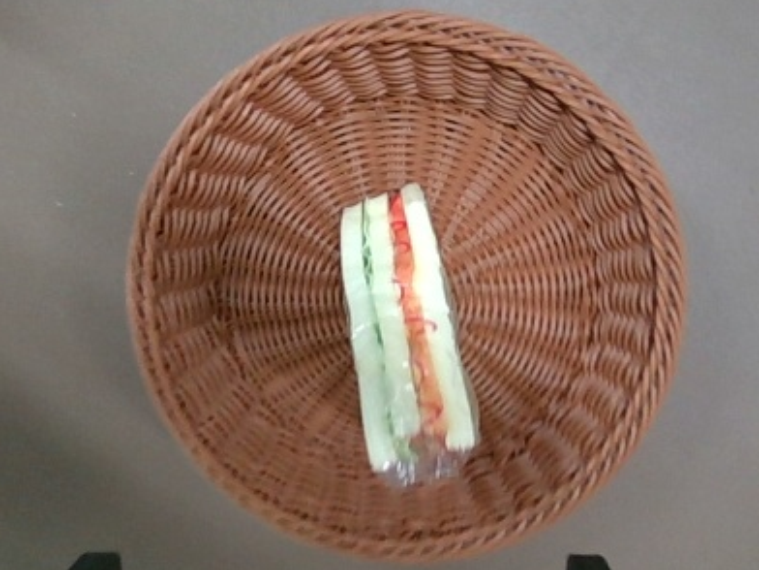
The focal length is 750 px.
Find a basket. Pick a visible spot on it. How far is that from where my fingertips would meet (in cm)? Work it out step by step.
Where the fingertips would meet: at (350, 565), depth ≈ 16.3 cm
Basket: at (246, 198), depth ≈ 42.9 cm
Forward = object depth − fingertip depth = 42.9 − 16.3 = 26.6 cm
Right of the fingertips ≈ -7.9 cm
Down from the fingertips ≈ -12.4 cm
Distance = √(forward² + right² + down²) = √(26.6² + (-7.9)² + (-12.4)²) = 30.4 cm
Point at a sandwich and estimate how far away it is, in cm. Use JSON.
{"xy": [405, 344], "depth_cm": 35.4}
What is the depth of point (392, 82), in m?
0.402
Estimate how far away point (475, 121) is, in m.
0.414
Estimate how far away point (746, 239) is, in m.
0.433
